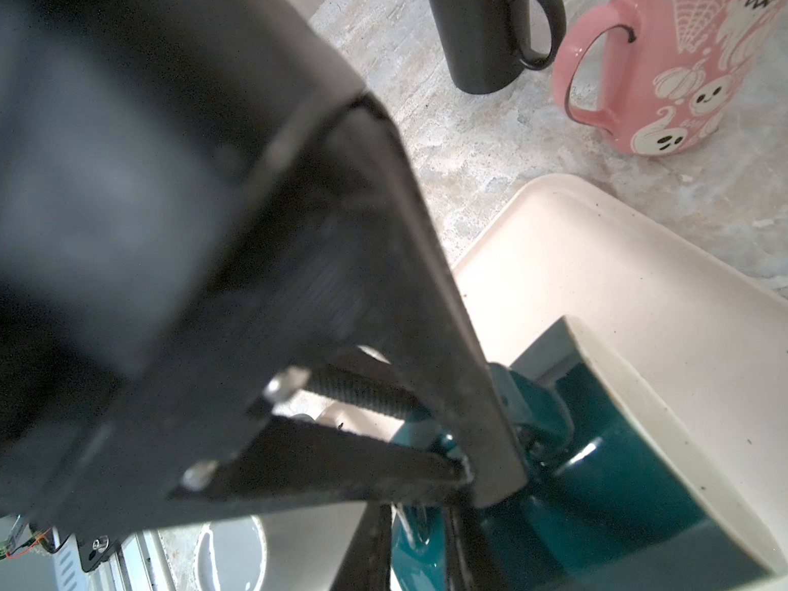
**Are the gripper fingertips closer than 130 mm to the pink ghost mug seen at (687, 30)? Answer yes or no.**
no

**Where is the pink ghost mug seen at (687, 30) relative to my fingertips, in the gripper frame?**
right 137 mm / up 127 mm / forward 157 mm

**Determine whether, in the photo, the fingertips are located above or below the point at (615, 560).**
above

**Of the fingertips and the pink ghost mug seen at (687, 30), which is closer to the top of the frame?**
the pink ghost mug seen at (687, 30)

